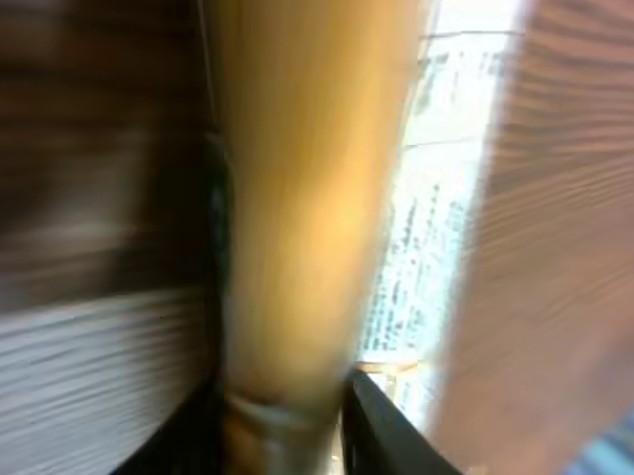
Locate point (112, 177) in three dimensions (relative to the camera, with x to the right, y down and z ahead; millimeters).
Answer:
(-45, -13, 92)

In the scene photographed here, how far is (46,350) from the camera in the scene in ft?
0.317

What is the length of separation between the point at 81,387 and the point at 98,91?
72mm

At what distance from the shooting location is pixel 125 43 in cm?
8.4

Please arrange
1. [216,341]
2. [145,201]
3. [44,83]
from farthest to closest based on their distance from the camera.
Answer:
[216,341]
[145,201]
[44,83]

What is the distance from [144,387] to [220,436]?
0.050 m

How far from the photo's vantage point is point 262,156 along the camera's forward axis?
0.277 ft

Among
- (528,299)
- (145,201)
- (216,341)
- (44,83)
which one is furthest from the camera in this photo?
(528,299)

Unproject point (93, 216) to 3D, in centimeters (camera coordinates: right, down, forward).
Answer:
(-4.9, -0.5, 9.2)

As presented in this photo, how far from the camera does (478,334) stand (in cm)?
22.1

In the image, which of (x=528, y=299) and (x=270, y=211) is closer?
(x=270, y=211)

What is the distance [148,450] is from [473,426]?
0.254m

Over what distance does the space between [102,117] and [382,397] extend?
7.7cm

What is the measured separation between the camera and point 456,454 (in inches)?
10.74

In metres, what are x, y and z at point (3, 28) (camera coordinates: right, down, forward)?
(-0.054, -0.036, 0.071)

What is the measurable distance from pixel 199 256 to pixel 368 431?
0.065 meters

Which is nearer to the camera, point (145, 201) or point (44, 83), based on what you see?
point (44, 83)

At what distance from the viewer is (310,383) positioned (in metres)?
0.082

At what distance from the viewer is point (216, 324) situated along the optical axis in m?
0.126

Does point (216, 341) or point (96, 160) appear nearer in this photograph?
point (96, 160)

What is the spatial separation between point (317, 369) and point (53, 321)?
0.062m

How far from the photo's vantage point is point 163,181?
3.93 inches

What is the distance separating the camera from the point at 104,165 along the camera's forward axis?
0.295ft
